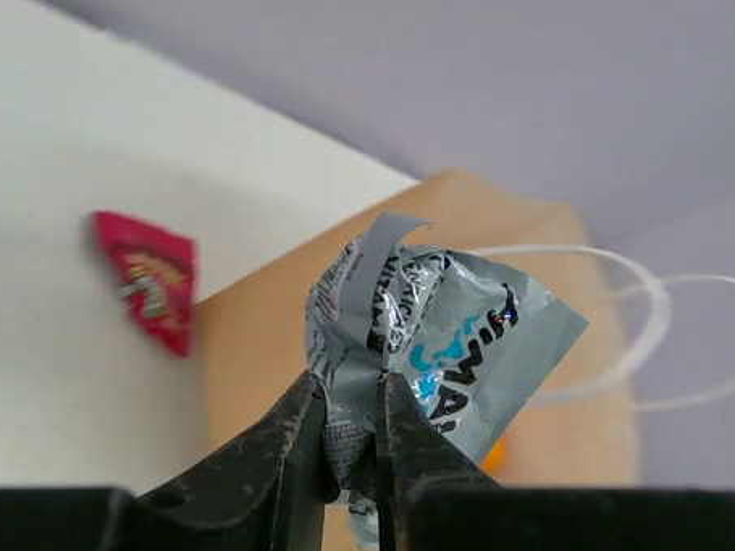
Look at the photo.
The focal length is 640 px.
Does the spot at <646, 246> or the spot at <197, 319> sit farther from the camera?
the spot at <646, 246>
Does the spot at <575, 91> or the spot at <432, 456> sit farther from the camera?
the spot at <575, 91>
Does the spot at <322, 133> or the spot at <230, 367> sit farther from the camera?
the spot at <322, 133>
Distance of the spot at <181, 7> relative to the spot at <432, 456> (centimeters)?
around 54.2 centimetres
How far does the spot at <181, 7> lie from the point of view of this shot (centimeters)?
around 54.2 centimetres
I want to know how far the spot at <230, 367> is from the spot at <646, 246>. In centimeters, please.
around 69.1 centimetres
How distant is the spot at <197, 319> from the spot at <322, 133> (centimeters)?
around 28.3 centimetres
